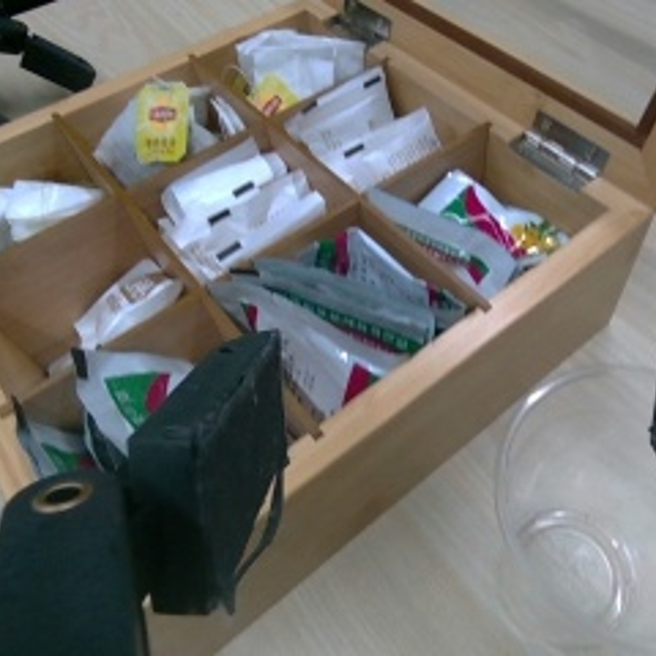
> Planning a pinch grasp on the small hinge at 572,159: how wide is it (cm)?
1.8 centimeters wide.
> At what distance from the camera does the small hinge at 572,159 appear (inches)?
Maybe 9.6 inches.
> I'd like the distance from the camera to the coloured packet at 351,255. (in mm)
Close to 225 millimeters.
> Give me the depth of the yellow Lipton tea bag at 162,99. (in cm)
Roughly 24.9 centimeters from the viewpoint.
